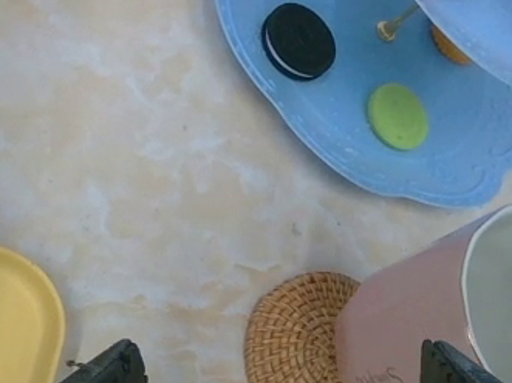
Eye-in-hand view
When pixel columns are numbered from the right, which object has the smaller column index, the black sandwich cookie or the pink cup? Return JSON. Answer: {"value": "the pink cup"}
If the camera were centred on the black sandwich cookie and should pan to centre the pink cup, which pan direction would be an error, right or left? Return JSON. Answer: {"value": "left"}
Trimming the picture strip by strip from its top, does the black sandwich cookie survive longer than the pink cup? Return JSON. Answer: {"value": "no"}
